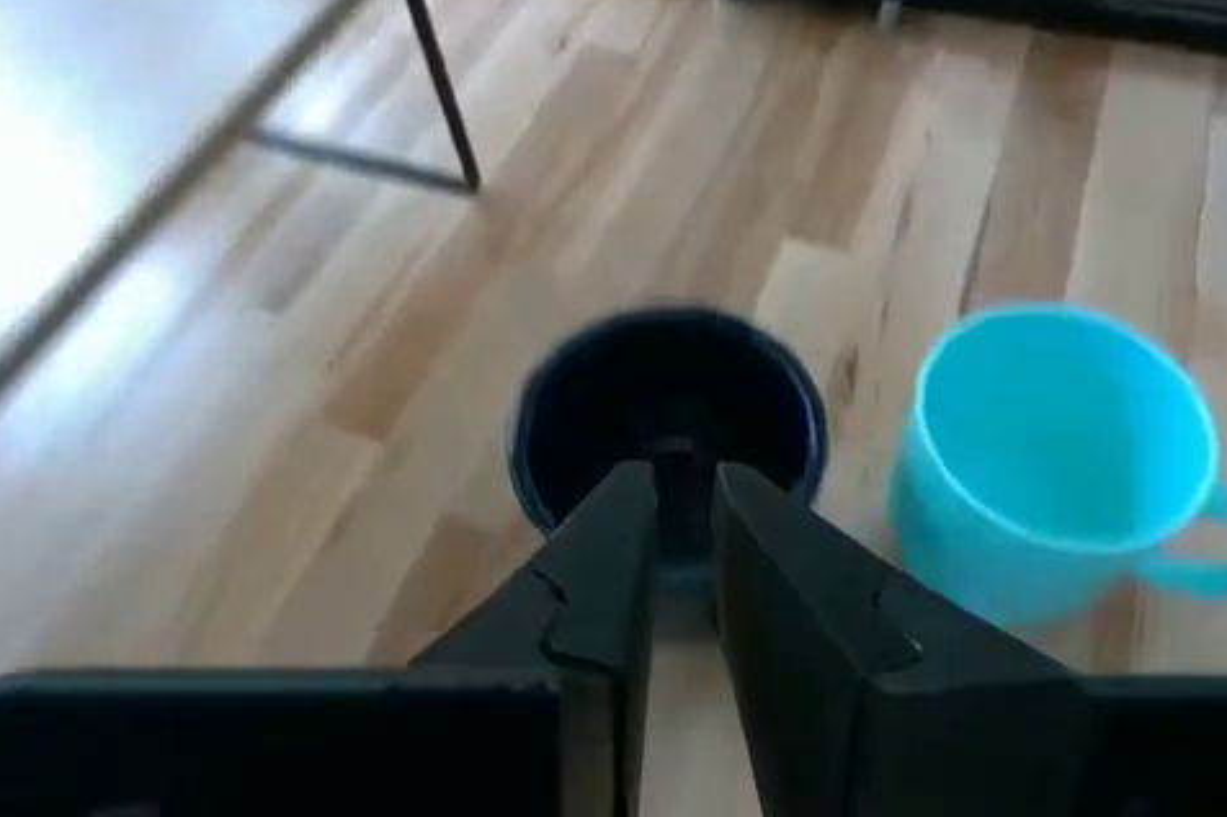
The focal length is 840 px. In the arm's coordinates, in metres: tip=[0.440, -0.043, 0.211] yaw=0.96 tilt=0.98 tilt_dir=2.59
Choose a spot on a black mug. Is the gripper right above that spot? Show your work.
Black mug: at (666, 413)
Where the gripper would land: (714, 796)
Offset right in the image ≈ -0.009 m
Offset up in the image ≈ 0.134 m
Image right, in the arm's axes = (cos(yaw), sin(yaw)) = (cos(0.96), sin(0.96)) = (0.574, 0.819)
Image up, in the arm's axes = (-sin(yaw), cos(yaw)) = (-0.819, 0.574)
Move = offset right * image right + offset up * image up = -0.009 * (0.574, 0.819) + 0.134 * (-0.819, 0.574) = (-0.115, 0.070) m
Goal = tip + move = (0.440, -0.043) + (-0.115, 0.070) = (0.325, 0.027) m
Distance to move = sqrt((-0.115)^2 + 0.070^2) = 0.135 m
Lined up (within 0.02 m)? 0.135 >= 0.02, so no
